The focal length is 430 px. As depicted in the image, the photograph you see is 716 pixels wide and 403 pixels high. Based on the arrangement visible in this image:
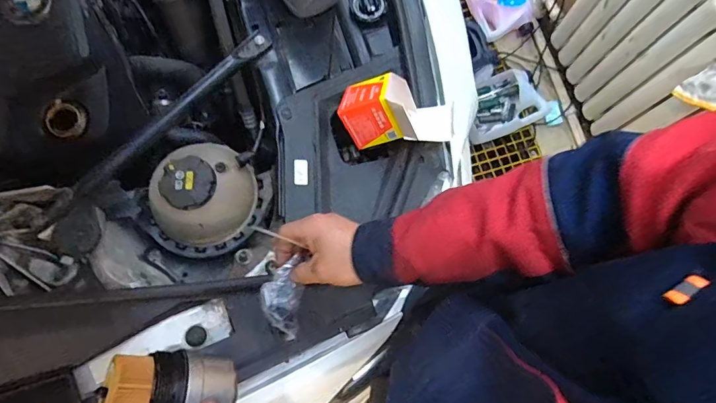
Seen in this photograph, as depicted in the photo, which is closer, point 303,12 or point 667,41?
point 303,12

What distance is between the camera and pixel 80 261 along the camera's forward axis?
2.025 ft

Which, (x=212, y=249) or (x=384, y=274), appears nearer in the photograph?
(x=384, y=274)

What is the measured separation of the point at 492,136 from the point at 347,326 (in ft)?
3.71

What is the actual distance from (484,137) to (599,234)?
129.5 cm

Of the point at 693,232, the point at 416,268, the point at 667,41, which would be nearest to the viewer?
the point at 693,232

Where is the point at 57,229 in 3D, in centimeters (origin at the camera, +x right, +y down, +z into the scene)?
(-43.2, 4.0, 62.3)

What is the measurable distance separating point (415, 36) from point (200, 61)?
491mm

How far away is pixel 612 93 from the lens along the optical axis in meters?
1.30

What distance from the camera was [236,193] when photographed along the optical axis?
707 millimetres

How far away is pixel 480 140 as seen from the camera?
62.30 inches

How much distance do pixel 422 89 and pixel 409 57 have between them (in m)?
0.06

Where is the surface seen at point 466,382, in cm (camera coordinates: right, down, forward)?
(8.1, 13.6, 32.4)

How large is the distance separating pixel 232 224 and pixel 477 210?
0.45 metres

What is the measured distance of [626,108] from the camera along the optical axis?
1.26 metres

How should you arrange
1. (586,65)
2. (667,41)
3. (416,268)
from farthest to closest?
1. (586,65)
2. (667,41)
3. (416,268)

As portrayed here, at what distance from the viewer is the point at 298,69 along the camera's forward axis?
2.489 ft

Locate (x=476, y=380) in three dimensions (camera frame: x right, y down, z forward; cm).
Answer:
(8.7, 13.1, 31.7)

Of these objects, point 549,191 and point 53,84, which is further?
point 53,84

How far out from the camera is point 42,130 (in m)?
0.69

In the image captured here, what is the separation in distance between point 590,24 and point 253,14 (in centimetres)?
107.7

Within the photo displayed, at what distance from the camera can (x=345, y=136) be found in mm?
754

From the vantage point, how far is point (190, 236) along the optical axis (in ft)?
2.34
